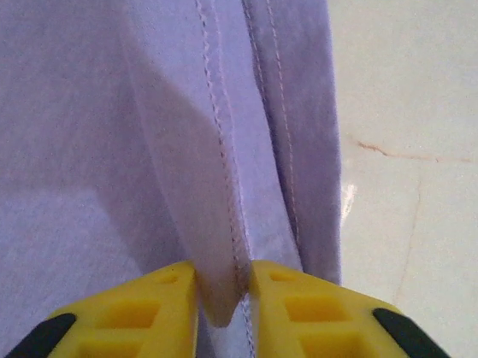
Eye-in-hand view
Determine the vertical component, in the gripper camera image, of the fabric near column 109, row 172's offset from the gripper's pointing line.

Offset is 15 mm up.

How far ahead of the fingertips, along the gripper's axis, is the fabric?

Approx. 33 mm.

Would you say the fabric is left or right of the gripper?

Easy: left.

